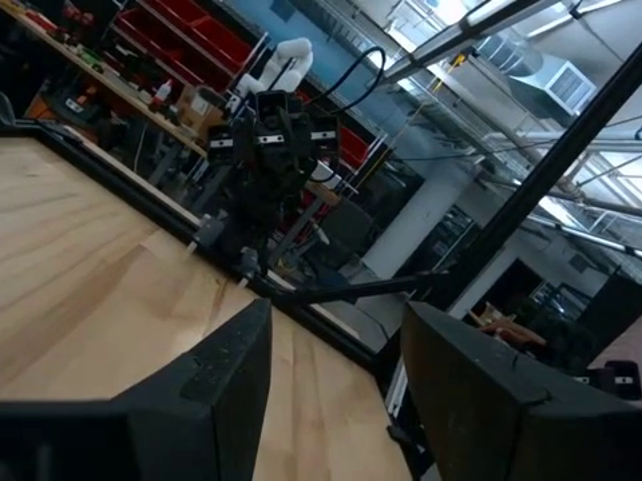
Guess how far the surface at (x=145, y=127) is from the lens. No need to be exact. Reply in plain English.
Relative to the camera, the surface at (x=145, y=127) sits at a depth of 3.0 meters.
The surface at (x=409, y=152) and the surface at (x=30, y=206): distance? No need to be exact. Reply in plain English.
The distance separating the surface at (x=409, y=152) and the surface at (x=30, y=206) is roughly 4.7 meters.
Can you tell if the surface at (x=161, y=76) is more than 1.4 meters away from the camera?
Yes
